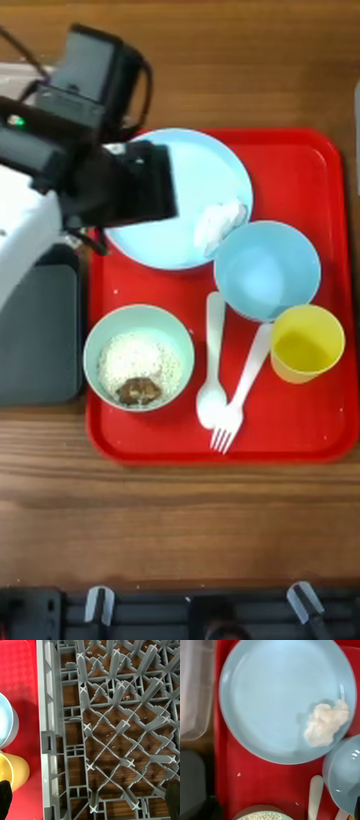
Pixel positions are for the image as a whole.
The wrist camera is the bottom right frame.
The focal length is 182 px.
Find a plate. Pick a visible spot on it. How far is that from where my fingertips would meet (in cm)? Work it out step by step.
Where the fingertips would meet: at (286, 805), depth ≈ 9.5 cm
Plate: at (277, 695), depth ≈ 25.3 cm
Ahead = object depth − fingertip depth = 25.3 − 9.5 = 15.8 cm
Right of the fingertips ≈ -1.5 cm
Down from the fingertips ≈ -9.7 cm
Total distance = √(ahead² + right² + down²) = √(15.8² + (-1.5)² + (-9.7)²) = 18.6 cm
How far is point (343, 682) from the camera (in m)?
0.261
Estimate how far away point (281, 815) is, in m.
0.262
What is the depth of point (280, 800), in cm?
27.5
